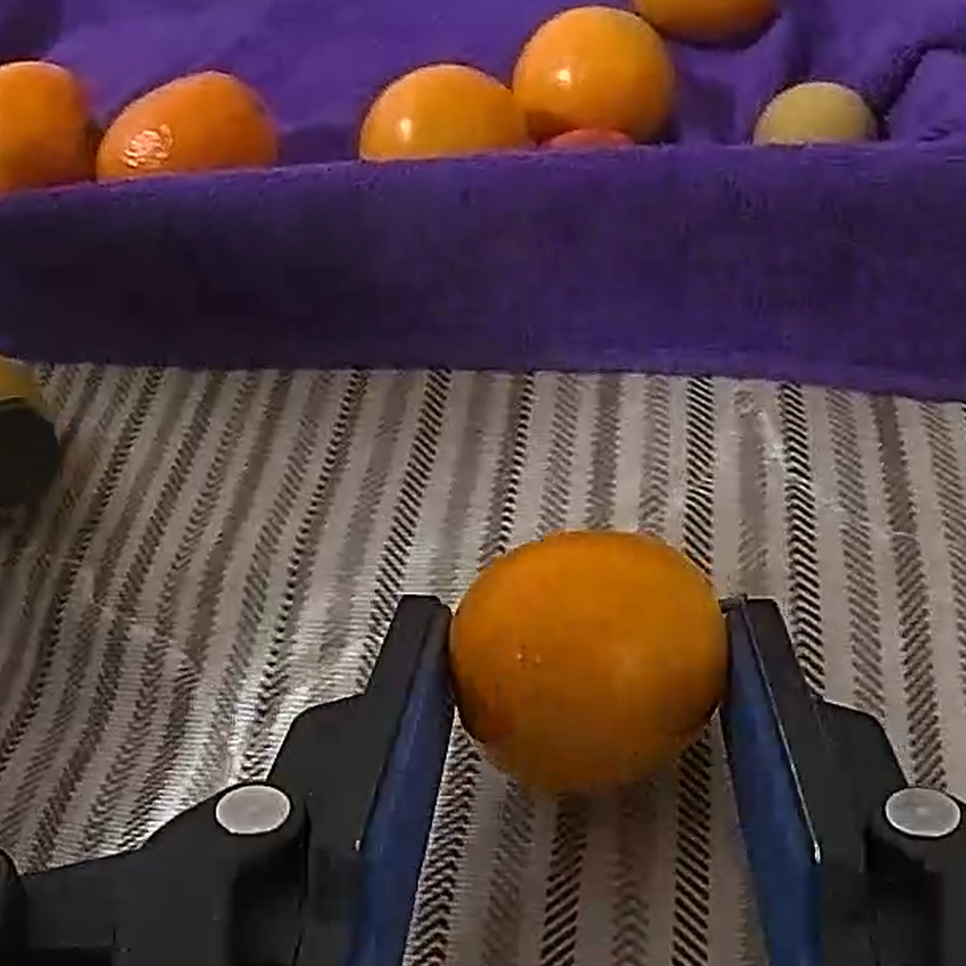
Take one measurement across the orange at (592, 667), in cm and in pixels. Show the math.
True size ≈ 3.1 cm
Opposite edges: (551, 535), (630, 786)
Size in the image = √((630 − 551)² + (786 − 535)²) = 263 px
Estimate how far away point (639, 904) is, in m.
0.110
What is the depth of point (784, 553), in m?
0.145
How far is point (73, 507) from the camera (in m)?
0.168
